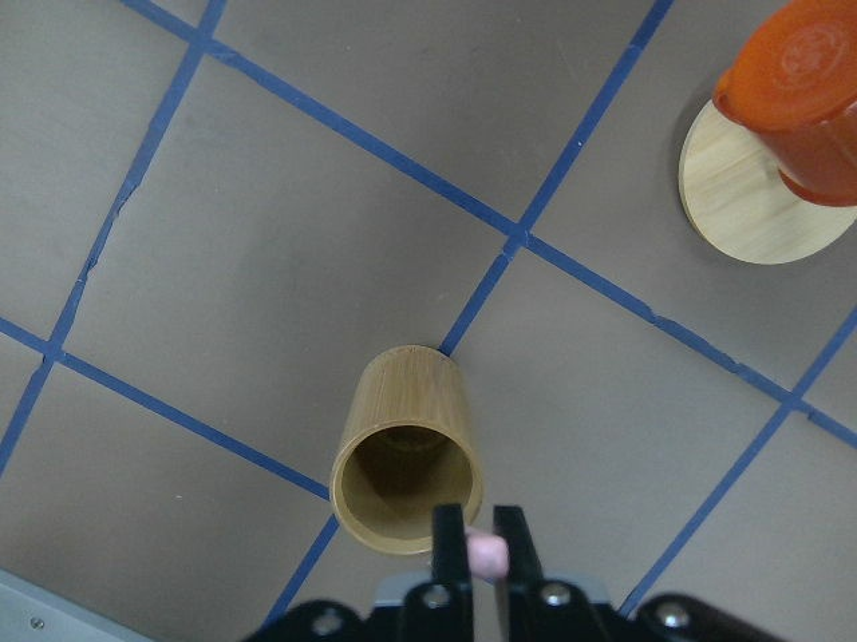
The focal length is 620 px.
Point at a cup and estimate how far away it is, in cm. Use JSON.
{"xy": [406, 460], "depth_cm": 43.3}
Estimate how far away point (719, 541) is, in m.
0.480
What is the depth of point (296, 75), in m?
0.393
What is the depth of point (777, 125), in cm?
25.7
